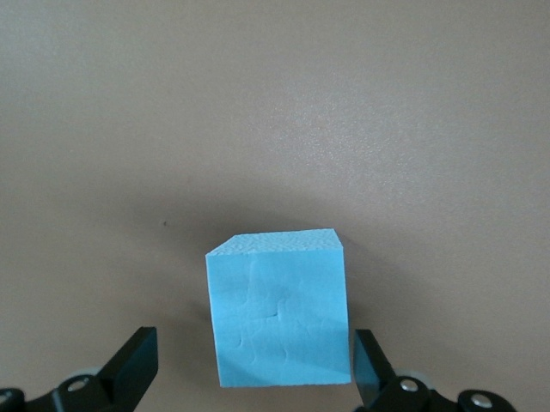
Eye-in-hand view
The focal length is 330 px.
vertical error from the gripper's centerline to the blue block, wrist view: Up 35 mm.
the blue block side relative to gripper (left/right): Right.
